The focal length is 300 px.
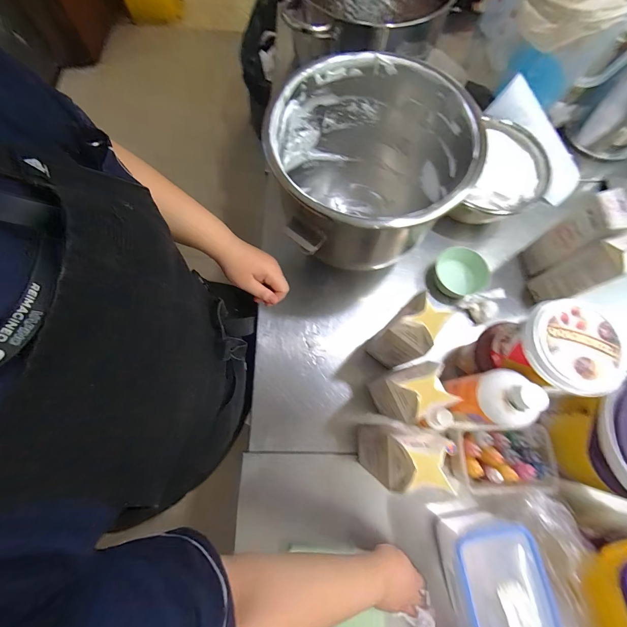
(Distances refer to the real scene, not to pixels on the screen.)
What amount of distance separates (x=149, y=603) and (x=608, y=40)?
3.709ft

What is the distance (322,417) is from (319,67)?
63.8 cm

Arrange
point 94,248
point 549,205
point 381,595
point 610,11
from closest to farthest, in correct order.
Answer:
point 94,248, point 381,595, point 610,11, point 549,205

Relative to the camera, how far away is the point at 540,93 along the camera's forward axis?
2.519 feet

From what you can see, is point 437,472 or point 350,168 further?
point 350,168

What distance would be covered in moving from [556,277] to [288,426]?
0.624 meters

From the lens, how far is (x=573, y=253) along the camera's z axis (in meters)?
0.584

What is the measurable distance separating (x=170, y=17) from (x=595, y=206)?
263.8 cm

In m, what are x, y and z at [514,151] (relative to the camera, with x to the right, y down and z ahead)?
(0.461, -0.372, 0.693)

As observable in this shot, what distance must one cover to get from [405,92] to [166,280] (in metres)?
0.546

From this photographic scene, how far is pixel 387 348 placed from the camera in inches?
20.71

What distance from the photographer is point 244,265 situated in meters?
0.466

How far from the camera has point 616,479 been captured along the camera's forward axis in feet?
1.549

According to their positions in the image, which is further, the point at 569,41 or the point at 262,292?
the point at 569,41

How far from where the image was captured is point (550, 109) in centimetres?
81.6

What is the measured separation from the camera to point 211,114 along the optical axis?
173.4 cm

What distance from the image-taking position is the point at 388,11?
2.469 feet

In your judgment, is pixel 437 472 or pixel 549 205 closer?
pixel 437 472

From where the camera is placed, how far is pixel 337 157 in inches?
27.61

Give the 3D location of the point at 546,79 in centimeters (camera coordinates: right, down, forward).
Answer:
(56.0, -56.1, 72.4)

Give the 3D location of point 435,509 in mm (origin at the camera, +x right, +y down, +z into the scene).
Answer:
(237, 382, 588)

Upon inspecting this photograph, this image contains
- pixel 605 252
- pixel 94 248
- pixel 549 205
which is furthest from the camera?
pixel 549 205

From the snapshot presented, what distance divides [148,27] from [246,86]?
3.630ft
